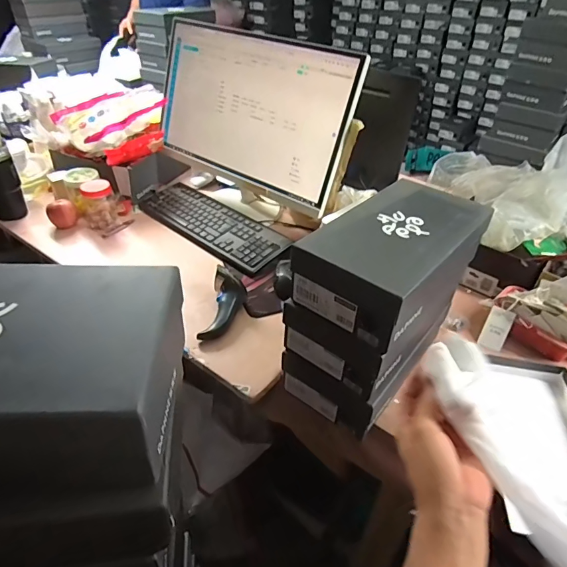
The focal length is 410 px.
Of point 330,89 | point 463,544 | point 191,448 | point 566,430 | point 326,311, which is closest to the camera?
point 463,544

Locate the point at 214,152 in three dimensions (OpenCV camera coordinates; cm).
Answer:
(-17.7, -33.5, 105.2)

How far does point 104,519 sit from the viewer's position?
322 millimetres

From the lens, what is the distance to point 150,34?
1530 millimetres

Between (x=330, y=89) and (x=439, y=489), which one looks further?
(x=330, y=89)

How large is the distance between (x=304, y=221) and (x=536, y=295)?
0.57m

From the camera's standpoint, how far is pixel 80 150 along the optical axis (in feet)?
3.66

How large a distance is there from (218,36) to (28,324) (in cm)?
92.8

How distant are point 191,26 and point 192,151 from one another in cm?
30.3

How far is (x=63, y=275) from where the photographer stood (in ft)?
1.17

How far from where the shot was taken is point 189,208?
1090 millimetres

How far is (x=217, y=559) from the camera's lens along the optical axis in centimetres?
108.2

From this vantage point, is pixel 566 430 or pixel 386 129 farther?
pixel 386 129

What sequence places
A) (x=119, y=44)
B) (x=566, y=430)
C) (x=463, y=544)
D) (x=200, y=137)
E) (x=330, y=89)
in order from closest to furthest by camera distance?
(x=463, y=544) < (x=566, y=430) < (x=330, y=89) < (x=200, y=137) < (x=119, y=44)

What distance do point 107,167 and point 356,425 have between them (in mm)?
920

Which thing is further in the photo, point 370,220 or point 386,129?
point 386,129

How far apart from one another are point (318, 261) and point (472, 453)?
264mm

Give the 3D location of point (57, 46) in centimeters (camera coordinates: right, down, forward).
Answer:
(-114.9, -120.3, 209.3)

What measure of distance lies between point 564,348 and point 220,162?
847mm

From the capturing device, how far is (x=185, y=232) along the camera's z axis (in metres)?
1.02

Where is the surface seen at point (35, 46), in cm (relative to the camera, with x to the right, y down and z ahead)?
(-127.6, -122.1, 211.9)

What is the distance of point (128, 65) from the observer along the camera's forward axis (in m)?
1.86

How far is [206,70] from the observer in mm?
1027
